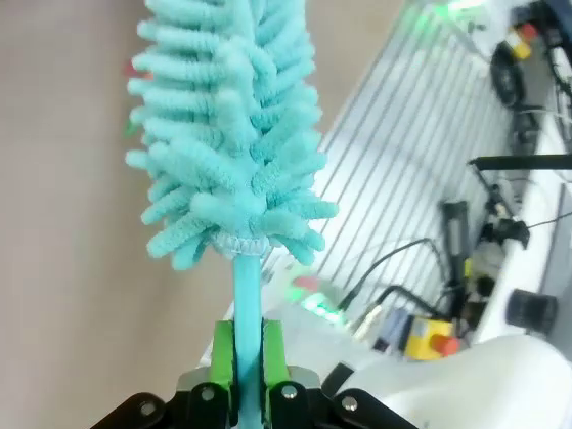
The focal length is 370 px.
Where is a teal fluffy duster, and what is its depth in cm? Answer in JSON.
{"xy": [227, 117], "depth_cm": 11.2}
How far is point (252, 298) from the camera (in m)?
0.133
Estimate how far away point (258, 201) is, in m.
0.122
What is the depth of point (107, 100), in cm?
28.2
